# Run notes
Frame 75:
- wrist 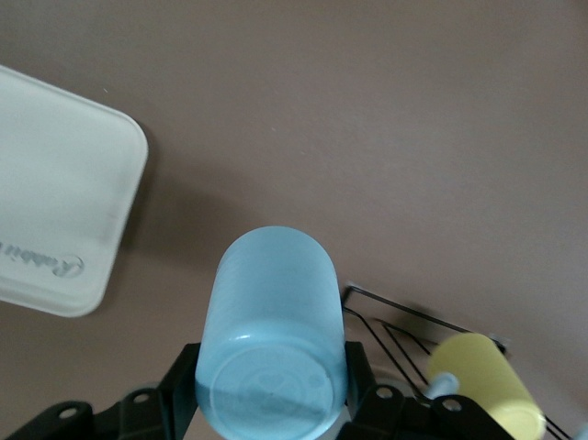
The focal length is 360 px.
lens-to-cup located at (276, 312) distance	13.4 cm
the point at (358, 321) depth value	42.7 cm
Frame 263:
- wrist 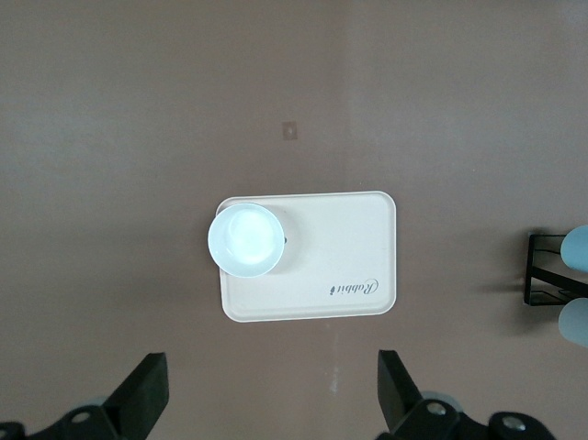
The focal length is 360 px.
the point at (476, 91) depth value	59.8 cm
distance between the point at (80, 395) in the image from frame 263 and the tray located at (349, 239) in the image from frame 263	55.9 cm
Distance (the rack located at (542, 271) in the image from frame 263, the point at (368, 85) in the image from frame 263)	44.3 cm
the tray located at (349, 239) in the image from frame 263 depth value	62.0 cm
